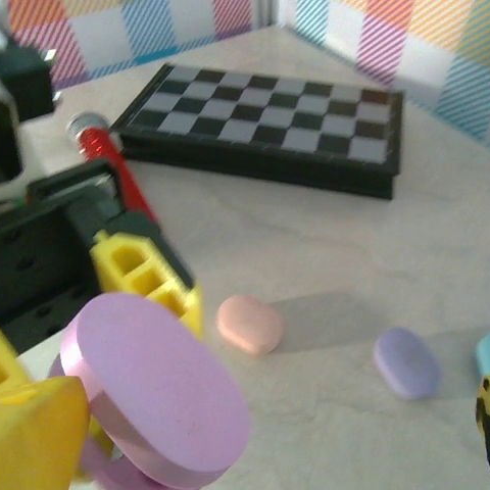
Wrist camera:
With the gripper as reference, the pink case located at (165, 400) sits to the left.
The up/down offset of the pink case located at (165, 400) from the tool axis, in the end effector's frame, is seven millimetres down.
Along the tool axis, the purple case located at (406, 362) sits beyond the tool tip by one hundred eighty millimetres.
